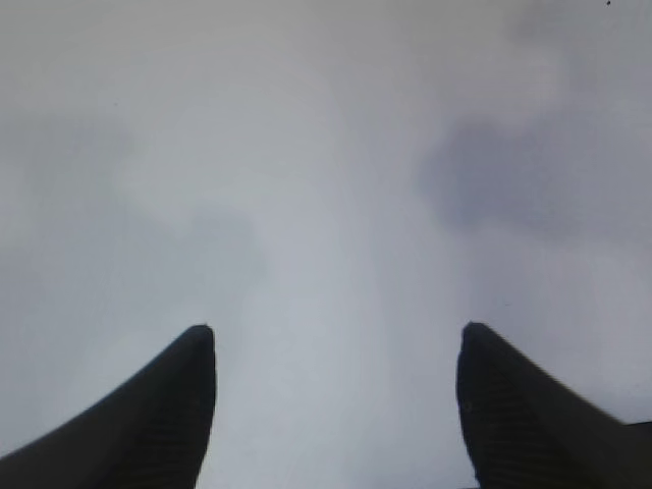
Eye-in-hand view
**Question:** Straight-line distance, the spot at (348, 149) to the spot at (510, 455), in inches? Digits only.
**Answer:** 10

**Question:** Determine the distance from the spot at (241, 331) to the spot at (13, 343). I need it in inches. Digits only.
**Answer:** 6

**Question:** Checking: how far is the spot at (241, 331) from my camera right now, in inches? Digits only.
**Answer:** 13

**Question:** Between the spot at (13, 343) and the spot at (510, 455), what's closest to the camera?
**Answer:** spot at (510, 455)

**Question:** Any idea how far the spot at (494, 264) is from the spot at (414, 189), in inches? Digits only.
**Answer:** 3

